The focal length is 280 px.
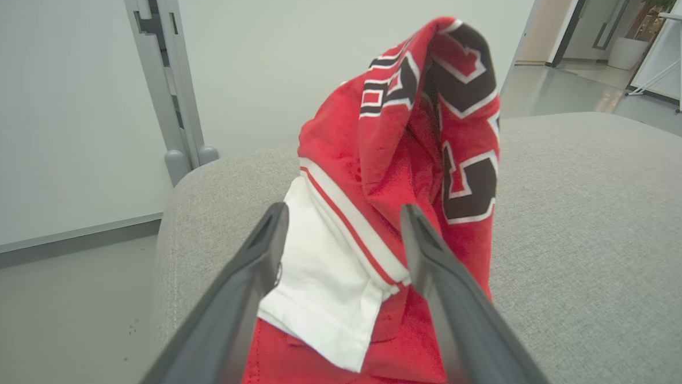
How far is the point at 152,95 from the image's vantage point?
53.9cm

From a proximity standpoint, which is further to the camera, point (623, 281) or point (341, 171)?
point (623, 281)

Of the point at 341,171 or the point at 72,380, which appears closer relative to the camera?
the point at 341,171

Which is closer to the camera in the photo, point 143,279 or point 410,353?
point 410,353

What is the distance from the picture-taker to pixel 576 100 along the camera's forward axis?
2.282m

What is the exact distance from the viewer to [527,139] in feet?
1.622

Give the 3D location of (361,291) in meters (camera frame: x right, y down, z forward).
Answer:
(0.011, 0.054, 0.156)

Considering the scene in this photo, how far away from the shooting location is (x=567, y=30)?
3.050m

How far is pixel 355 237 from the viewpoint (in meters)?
0.160

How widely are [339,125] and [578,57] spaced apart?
4726 mm

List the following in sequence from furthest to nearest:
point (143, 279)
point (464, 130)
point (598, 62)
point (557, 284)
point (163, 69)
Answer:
point (598, 62), point (143, 279), point (163, 69), point (557, 284), point (464, 130)

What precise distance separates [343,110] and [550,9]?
151.74 inches

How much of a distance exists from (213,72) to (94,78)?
207mm

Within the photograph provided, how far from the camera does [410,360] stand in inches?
6.44

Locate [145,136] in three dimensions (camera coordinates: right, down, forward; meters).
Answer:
(-0.409, -0.117, 0.572)

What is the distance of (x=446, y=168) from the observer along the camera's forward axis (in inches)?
5.87

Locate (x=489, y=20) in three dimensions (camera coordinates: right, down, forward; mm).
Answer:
(418, -483, 786)

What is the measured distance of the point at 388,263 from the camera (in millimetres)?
148

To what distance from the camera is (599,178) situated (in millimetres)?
406

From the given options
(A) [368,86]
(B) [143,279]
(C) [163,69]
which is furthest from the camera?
(B) [143,279]

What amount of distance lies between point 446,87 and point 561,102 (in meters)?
2.711

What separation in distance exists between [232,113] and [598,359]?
0.670 meters

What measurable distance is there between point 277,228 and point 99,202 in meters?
0.718
